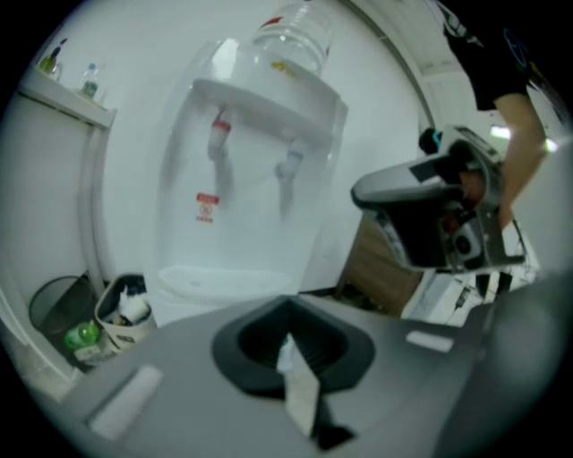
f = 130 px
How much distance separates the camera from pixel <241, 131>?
Around 6.9 in.
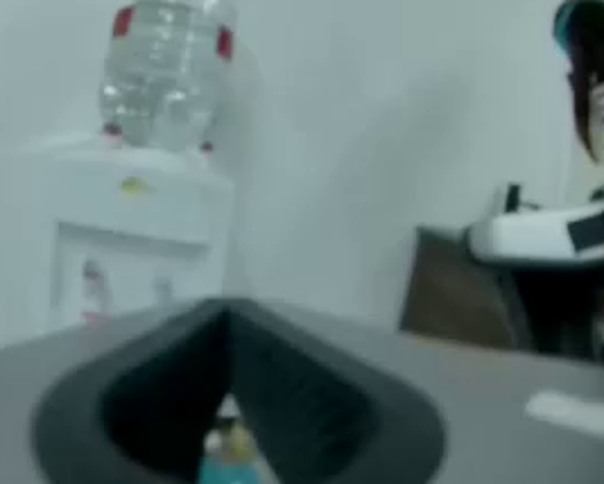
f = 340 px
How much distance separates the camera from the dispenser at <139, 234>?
Around 18.9 in.
